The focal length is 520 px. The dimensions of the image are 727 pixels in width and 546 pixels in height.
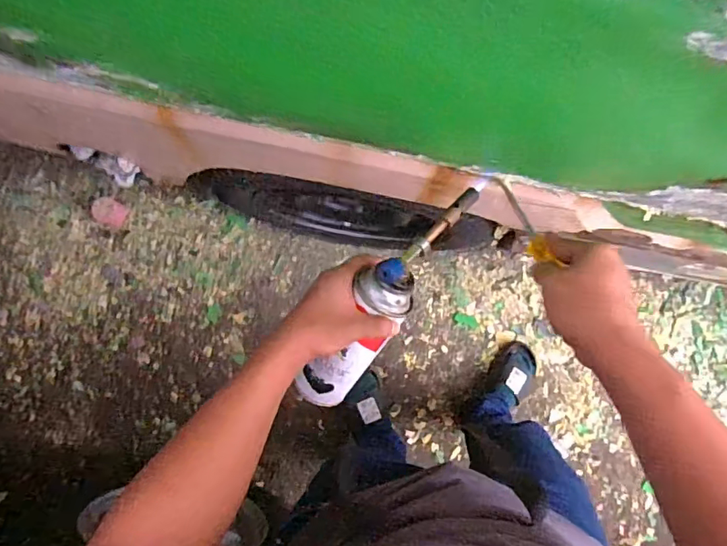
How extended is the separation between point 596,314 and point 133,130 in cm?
75.1

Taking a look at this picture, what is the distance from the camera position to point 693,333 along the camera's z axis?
1.30m

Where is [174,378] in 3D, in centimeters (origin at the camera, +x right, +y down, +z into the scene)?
(-44.5, 25.1, 124.8)

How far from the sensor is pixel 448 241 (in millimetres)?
1311

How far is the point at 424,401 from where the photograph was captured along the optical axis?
126.7cm

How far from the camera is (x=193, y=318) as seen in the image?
126.4 centimetres

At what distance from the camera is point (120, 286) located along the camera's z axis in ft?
4.14

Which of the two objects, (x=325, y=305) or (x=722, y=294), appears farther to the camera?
(x=722, y=294)

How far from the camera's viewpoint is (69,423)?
1265 mm

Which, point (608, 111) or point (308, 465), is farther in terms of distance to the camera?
point (308, 465)

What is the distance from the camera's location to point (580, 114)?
44.3 centimetres

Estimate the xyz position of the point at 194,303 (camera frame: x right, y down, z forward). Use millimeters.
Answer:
(-401, 75, 1267)

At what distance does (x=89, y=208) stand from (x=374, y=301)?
1033 mm

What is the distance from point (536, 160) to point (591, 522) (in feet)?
1.45

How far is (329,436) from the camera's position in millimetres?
1194

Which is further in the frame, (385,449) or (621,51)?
(385,449)

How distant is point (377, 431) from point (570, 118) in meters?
0.92

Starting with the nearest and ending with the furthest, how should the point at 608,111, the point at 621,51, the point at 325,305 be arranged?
1. the point at 621,51
2. the point at 608,111
3. the point at 325,305

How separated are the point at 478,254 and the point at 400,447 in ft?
1.67

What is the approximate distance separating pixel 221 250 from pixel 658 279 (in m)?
1.11

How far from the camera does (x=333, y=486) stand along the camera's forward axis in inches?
45.99

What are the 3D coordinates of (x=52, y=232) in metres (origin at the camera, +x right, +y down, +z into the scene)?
(-0.723, -0.092, 1.262)

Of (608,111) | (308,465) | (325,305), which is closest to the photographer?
(608,111)
